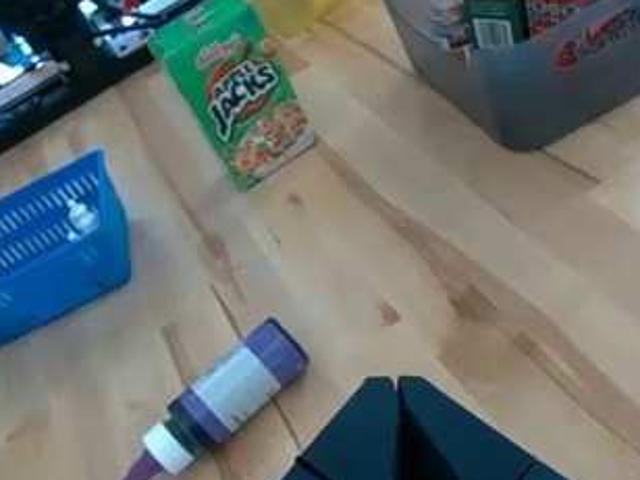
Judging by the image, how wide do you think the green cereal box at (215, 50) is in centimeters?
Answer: about 6.8 cm
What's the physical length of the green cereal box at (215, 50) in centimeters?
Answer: about 12.8 cm
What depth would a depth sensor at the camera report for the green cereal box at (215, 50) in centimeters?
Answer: about 45.2 cm
